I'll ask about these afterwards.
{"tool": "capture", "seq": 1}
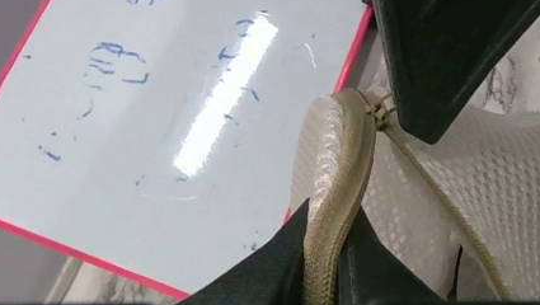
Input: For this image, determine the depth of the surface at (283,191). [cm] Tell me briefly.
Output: 42.8 centimeters.
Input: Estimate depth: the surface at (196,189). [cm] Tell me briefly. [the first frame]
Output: Its depth is about 44.7 centimeters.
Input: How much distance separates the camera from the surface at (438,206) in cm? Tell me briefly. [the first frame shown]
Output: 16.7 centimeters.
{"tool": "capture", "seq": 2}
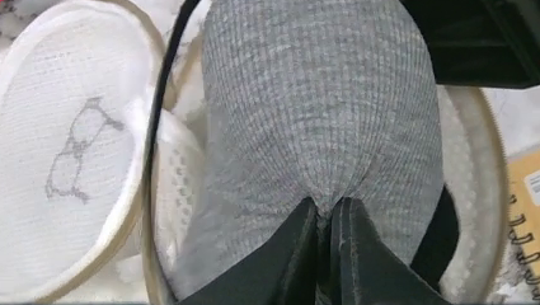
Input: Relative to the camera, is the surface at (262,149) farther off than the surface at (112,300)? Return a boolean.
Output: False
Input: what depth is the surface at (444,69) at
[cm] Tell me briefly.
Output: About 20.7 centimeters.
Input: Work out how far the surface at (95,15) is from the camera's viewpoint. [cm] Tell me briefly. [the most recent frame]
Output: The surface at (95,15) sits about 30.9 centimeters away.
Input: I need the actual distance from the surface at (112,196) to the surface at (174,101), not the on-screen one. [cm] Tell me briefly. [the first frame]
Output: They're about 9.1 centimeters apart.
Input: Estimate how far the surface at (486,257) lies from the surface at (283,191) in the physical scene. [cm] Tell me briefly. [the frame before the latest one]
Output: I get 27.1 centimeters.
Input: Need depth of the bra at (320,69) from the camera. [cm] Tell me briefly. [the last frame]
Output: The bra at (320,69) sits about 14.1 centimeters away.
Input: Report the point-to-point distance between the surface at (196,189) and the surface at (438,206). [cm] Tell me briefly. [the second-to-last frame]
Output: Best guess: 30.1 centimeters.
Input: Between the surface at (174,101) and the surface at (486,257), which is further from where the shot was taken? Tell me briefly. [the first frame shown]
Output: I think the surface at (174,101).
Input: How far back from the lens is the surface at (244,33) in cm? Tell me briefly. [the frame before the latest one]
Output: Roughly 48.1 centimeters from the viewpoint.
